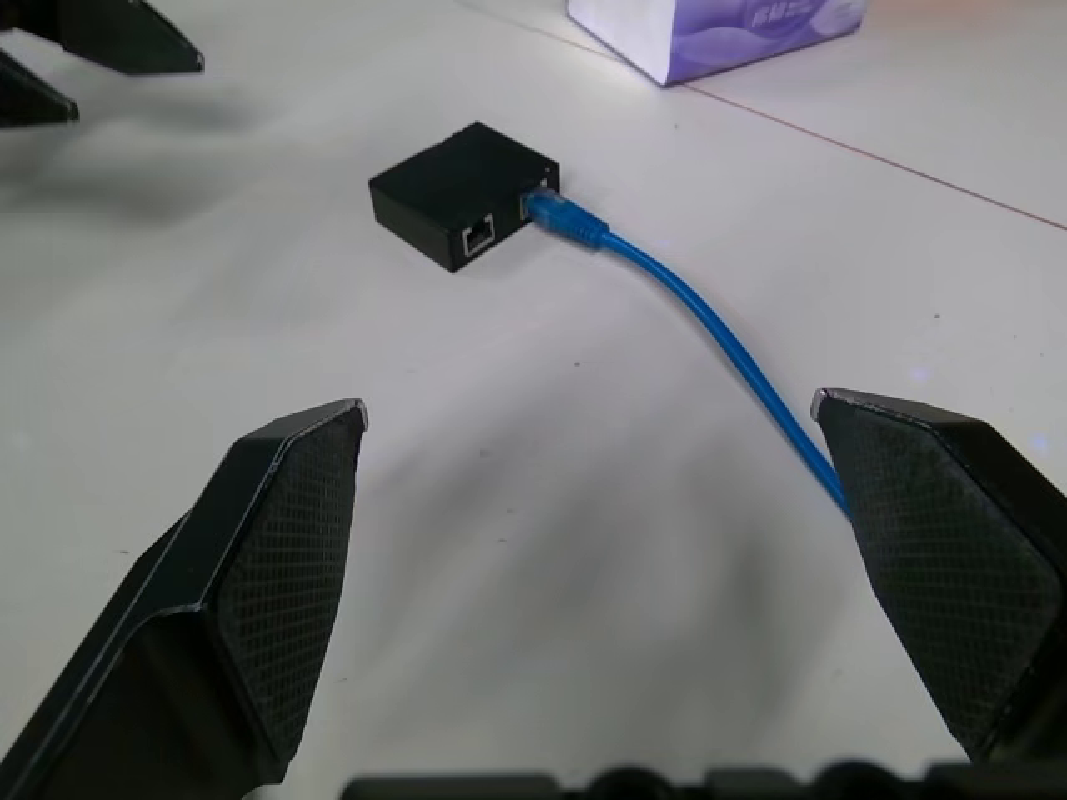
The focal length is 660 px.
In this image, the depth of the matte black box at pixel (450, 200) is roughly 8.9 in.
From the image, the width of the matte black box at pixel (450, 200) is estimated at 2.3 in.
